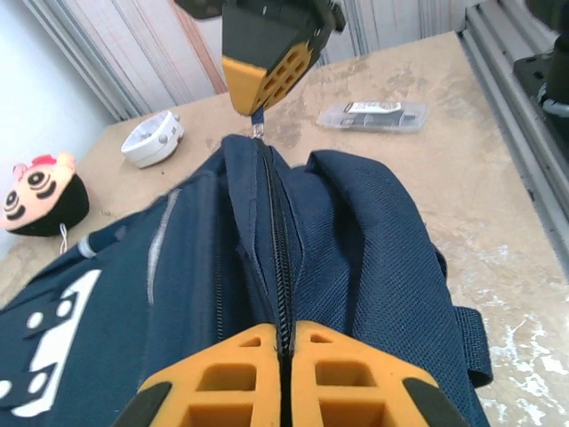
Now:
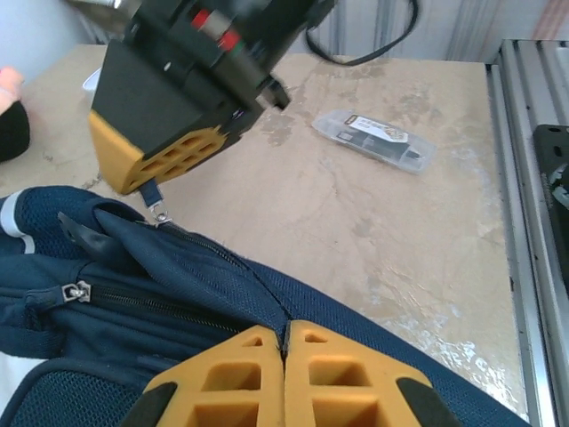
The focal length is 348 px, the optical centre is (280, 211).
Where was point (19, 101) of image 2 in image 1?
[76, 174]
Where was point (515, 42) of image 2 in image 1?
[477, 7]
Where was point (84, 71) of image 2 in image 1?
[119, 142]
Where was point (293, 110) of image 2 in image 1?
[298, 118]
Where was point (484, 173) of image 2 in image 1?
[477, 113]
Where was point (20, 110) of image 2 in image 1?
[78, 181]
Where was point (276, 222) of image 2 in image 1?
hidden
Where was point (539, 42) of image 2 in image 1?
[499, 0]
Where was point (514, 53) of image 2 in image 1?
[479, 16]
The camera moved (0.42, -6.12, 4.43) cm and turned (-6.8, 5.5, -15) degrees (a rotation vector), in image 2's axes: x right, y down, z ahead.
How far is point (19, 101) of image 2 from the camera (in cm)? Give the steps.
In image 1: (76, 174)
Lens distortion: small
Without the rotation = (76, 174) rotated by (6.8, -5.5, 15) degrees = (46, 66)
Disparity in y = 66 - 101 = -35 px
Pixels from centre = 66 - 211 = -145 px
Depth = (focal length · move down - pixels from centre · move ahead) / disparity = (348 · (-6.12) - (-145) · 4.43) / (-35) = (-2129.76 - (-642.35)) / (-35) = -1487.41 / (-35) = 42.5 cm
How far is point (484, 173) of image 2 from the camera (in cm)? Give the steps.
In image 1: (477, 113)
Lens distortion: small
Without the rotation = (477, 113) rotated by (6.8, -5.5, 15) degrees = (464, 124)
Disparity in y = 124 - 173 = -49 px
Pixels from centre = 124 - 211 = -87 px
Depth = (focal length · move down - pixels from centre · move ahead) / disparity = (348 · (-6.12) - (-87) · 4.43) / (-49) = (-2129.76 - (-385.41)) / (-49) = -1744.35 / (-49) = 35.6 cm
